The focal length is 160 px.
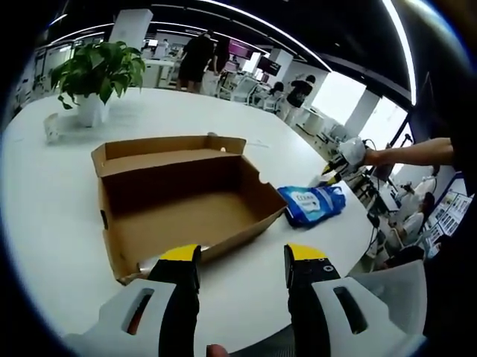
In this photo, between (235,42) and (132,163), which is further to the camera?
(235,42)

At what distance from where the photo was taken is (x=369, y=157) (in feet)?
1.202

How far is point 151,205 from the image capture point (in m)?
0.262

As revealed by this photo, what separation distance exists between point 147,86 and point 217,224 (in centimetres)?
312.1

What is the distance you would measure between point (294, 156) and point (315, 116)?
167.78 inches

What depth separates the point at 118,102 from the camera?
1.660ft

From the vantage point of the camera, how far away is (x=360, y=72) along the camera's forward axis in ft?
9.668

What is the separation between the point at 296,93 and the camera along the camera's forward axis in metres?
3.207

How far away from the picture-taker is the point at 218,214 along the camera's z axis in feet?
1.029

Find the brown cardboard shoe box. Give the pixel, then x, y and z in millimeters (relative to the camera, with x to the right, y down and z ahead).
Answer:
[183, 201], at (-123, 48, 303)

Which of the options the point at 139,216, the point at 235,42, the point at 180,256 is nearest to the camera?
the point at 180,256

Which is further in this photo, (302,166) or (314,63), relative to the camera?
(314,63)

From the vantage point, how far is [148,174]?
0.736ft

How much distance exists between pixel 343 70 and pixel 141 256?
618.5cm

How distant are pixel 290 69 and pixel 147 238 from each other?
744.6 cm

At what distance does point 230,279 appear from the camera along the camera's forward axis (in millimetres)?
222

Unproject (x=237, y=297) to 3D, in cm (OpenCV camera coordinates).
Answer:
(-1.1, 19.4, 20.1)

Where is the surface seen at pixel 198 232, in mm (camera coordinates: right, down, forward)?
(-83, 100, 265)
